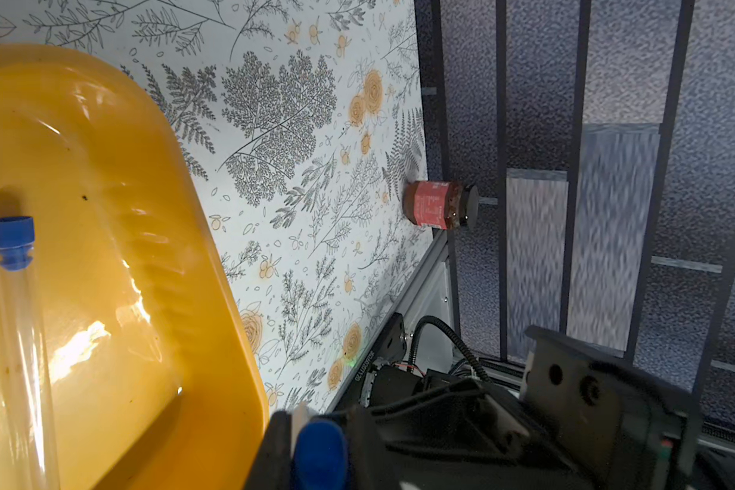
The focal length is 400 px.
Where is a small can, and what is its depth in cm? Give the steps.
Position in the image: (441, 204)
Endpoints: (403, 204), (477, 206)
Size in the image = √((477 - 403)² + (206 - 204)²) = 74 px
Actual size ≈ 9.1 cm
Depth = focal length · actual size / size in the image = 400 · 9.1 / 74 = 49.2 cm
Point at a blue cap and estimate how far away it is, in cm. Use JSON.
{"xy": [322, 447], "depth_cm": 8.5}
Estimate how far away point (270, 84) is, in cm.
31.4
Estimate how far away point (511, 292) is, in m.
0.688
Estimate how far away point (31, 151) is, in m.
0.184
